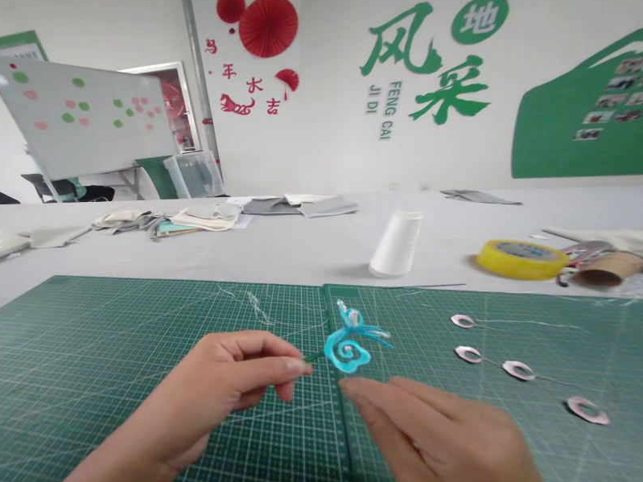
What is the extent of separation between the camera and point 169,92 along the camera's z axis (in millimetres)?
2234

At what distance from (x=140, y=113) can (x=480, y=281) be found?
2985 mm

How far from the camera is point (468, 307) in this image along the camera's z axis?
1.596ft

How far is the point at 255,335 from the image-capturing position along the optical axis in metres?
0.189

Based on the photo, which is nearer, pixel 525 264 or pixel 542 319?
pixel 542 319

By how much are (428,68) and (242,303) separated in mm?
3168

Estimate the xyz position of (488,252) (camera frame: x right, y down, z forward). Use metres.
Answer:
(0.327, 0.031, 0.638)

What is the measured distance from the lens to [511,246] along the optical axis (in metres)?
0.654

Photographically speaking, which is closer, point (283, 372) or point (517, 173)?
point (283, 372)

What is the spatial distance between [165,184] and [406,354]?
2.595 m

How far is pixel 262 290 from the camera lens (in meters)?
0.457

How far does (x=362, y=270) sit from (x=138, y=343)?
447mm

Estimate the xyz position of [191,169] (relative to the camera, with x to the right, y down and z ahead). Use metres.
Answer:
(-1.251, -0.939, 2.199)

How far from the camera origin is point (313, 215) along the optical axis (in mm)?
880

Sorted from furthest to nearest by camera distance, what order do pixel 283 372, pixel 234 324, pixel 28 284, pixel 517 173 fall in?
pixel 517 173
pixel 28 284
pixel 234 324
pixel 283 372

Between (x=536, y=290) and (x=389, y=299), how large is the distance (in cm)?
25.8

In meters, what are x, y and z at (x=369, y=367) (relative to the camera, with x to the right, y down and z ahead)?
(0.054, 0.206, 0.341)

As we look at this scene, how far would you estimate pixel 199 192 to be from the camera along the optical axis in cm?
232.2

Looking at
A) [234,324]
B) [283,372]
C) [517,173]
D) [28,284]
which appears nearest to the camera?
[283,372]

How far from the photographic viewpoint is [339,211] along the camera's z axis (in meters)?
0.921

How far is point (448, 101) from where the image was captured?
9.240ft

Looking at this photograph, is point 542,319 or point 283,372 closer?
point 283,372

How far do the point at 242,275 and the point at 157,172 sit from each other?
2.330 meters
